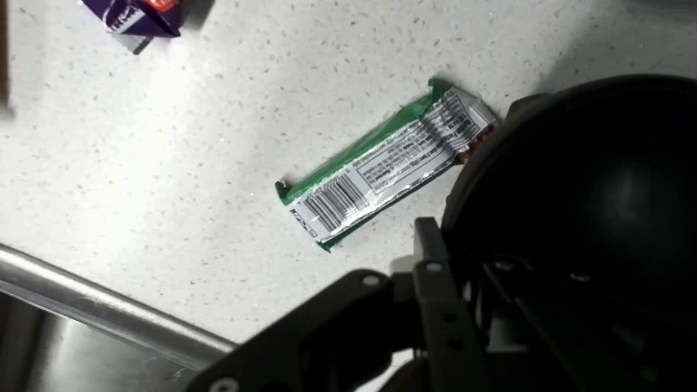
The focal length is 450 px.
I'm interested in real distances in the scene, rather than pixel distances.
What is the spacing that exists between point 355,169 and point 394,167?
2.1 centimetres

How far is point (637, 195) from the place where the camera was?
174mm

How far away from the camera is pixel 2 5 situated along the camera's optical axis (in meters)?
0.25

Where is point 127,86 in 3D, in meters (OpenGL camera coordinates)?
(-0.126, 0.063, -0.262)

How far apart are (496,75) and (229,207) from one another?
7.11 inches

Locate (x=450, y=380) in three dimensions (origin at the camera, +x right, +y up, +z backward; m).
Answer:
(0.017, -0.032, -0.076)

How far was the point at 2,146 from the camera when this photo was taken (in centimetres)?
28.8

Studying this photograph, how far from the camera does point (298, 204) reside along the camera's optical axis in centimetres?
26.4

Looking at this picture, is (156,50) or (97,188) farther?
(97,188)

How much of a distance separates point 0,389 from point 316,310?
0.64 metres

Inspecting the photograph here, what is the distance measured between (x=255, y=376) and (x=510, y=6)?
0.21m

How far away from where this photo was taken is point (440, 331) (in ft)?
0.30

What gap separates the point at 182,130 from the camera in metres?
0.27

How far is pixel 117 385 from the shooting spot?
1.881ft

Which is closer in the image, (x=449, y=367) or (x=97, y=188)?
(x=449, y=367)

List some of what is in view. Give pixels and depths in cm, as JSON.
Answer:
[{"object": "green wrapped bar", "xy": [383, 167], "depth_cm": 24.6}, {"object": "bowl", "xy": [605, 167], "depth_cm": 17.3}]

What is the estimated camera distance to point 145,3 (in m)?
0.22

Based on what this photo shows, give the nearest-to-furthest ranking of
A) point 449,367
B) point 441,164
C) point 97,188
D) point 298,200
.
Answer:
point 449,367
point 441,164
point 298,200
point 97,188
